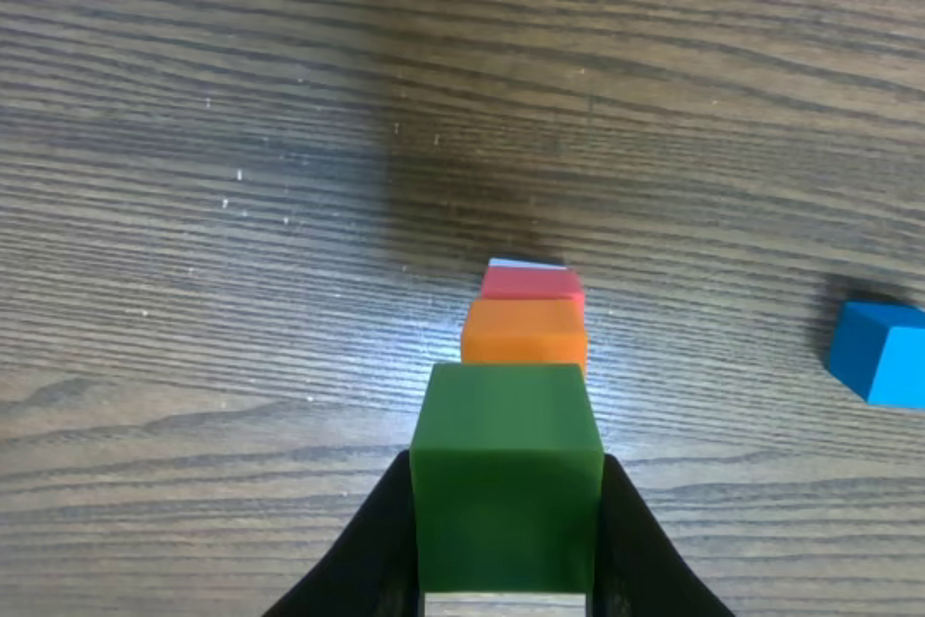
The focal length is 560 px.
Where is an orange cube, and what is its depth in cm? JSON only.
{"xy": [525, 331], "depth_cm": 12.3}
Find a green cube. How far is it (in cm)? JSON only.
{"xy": [506, 463], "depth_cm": 8.3}
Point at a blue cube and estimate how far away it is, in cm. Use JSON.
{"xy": [900, 353], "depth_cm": 16.7}
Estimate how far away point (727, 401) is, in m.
0.20
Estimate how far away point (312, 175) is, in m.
0.18
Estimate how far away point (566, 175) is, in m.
0.18
